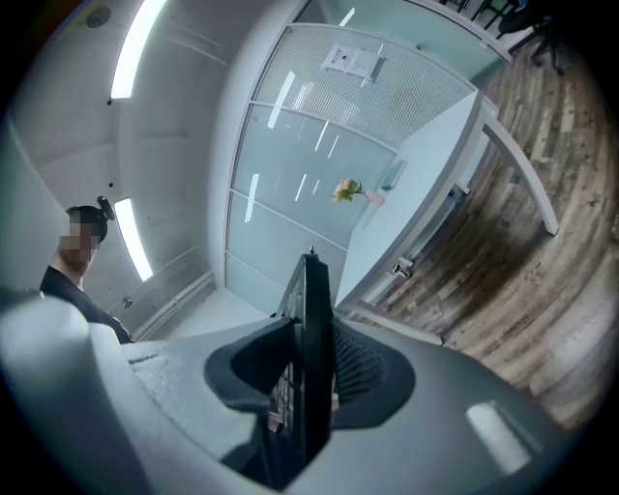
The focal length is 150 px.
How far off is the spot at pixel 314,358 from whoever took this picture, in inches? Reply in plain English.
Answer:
Approximately 3.0 inches.
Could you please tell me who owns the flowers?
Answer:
I'm sorry, but the photo can't show who owns the flowers.
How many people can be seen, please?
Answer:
There is one person in view.
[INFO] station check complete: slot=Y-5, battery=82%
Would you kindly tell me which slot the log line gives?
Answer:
The log line gives the slot as Y-5.
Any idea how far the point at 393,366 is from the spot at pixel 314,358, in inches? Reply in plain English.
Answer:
Close to 2.0 inches.
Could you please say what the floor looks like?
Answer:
Wood-look planks
